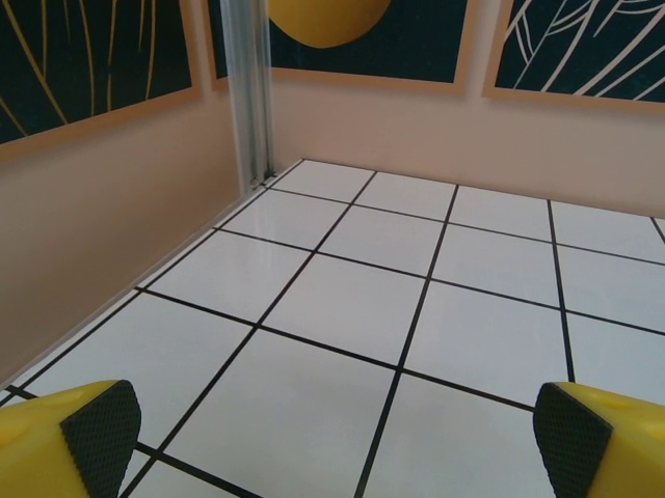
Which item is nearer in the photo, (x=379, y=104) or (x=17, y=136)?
(x=17, y=136)

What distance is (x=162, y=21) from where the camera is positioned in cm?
36.6

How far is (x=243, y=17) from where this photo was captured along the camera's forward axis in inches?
17.43

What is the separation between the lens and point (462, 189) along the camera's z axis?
1.564ft

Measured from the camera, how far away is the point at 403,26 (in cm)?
42.6

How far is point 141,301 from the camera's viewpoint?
305 mm

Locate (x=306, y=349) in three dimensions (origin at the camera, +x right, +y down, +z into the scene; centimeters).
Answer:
(-1.6, 6.4, 26.8)

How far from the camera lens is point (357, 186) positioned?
1.583ft

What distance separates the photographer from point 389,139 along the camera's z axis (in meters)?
0.494

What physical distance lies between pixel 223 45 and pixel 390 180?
24.2 centimetres

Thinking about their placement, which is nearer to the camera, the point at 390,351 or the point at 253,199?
the point at 390,351

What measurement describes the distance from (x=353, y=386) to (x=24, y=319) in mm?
235

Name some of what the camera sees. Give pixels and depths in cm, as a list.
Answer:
- side wall (94,208): 32.9 cm
- metal corner post (249,94): 48.4 cm

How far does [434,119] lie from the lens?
0.463 meters

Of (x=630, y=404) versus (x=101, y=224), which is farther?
(x=101, y=224)

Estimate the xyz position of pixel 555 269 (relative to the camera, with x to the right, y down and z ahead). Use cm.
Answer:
(19.1, 1.5, 34.8)

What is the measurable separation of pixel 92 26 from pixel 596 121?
1.508 ft

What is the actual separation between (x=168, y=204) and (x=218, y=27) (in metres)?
0.201
